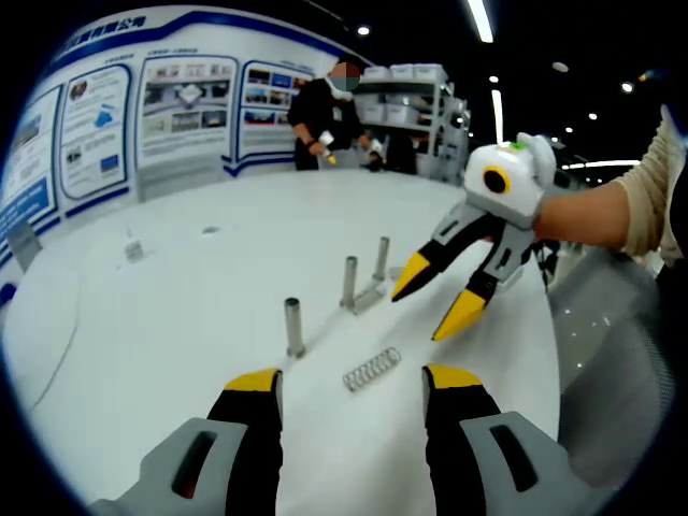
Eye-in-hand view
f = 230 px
- Which of the two, the spring located at (371,369) or the person located at (334,108), is further from the camera? Reply in plain English.
- Farther: the person
- From the camera, how far is the point at (403,441)? Reply in plain English.
- 12 cm.
- distance the spring located at (371,369) and the person located at (334,108)
Reply in plain English.
- About 155 cm.
- What's the depth of the point at (283,316) in this frame? Reply in plain English.
- It's roughly 22 cm from the lens.
- Does the point at (499,175) or the point at (167,325) sit farther from the camera? Reply in plain English.
- The point at (167,325) is the farther one.
- Of the point at (463,304) and the point at (369,118), which one is farther from the camera? Reply in plain English.
- The point at (369,118) lies farther out.
- Straight-line distance, the point at (403,441) to the point at (283,316)? Reply in plain English.
- Just about 16 cm.
- Guess how far the point at (232,359) is from the lens. Reply in plain English.
- The camera is 17 cm from the point at (232,359).
